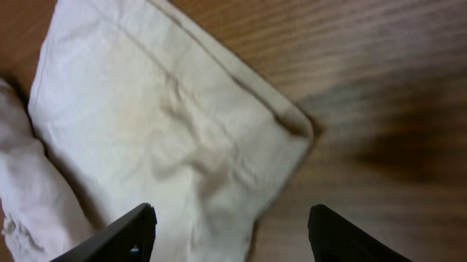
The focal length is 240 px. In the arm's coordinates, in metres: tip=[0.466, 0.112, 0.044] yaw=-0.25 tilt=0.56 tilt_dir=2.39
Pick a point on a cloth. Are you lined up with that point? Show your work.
Cloth: at (171, 132)
Where the gripper would land: (274, 175)
Error right in the picture ≈ -0.083 m
Error up in the picture ≈ 0.018 m
Picture right, in the arm's axes = (cos(yaw), sin(yaw)) = (cos(-0.25), sin(-0.25)) = (0.969, -0.247)
Picture up, in the arm's axes = (-sin(yaw), cos(yaw)) = (0.247, 0.969)
Move = error right × picture right + error up × picture up = -0.083 × (0.969, -0.247) + 0.018 × (0.247, 0.969) = (-0.076, 0.038) m
Goal = tip + move = (0.466, 0.112) + (-0.076, 0.038) = (0.390, 0.150) m
Length of the move = √((-0.076)² + 0.038²) = 0.085 m
Lined up (within 0.02 m)? 0.085 ≥ 0.02, so no
